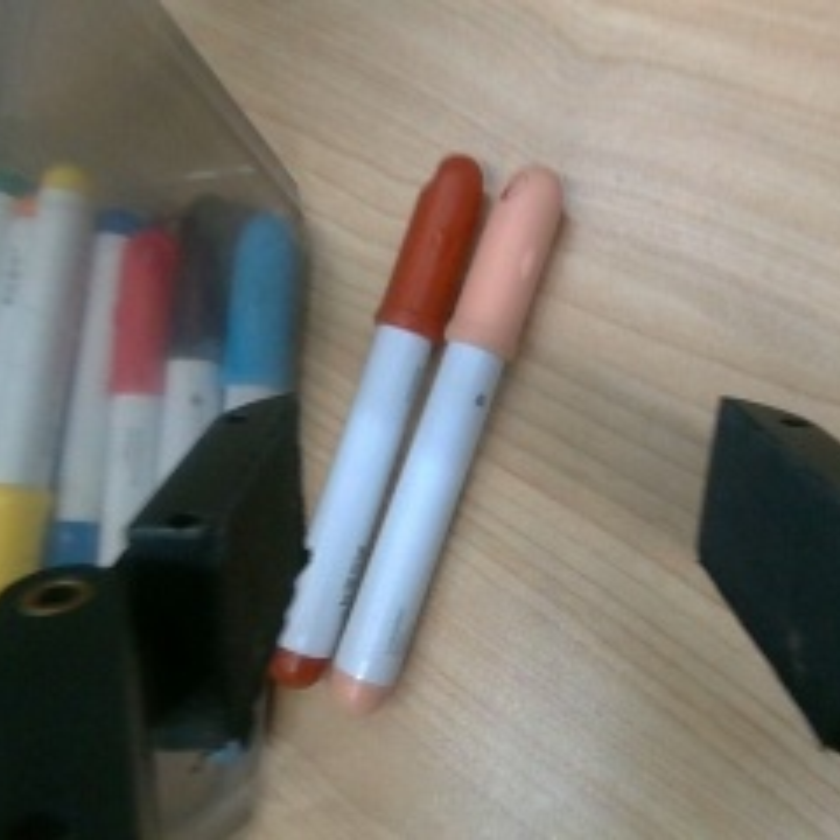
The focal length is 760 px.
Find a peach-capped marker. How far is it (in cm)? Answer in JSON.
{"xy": [449, 421], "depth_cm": 17.7}
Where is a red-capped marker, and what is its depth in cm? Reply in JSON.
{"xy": [376, 407], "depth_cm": 18.5}
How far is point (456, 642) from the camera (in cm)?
18.2
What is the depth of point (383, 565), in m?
0.177
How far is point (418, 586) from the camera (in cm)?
17.6
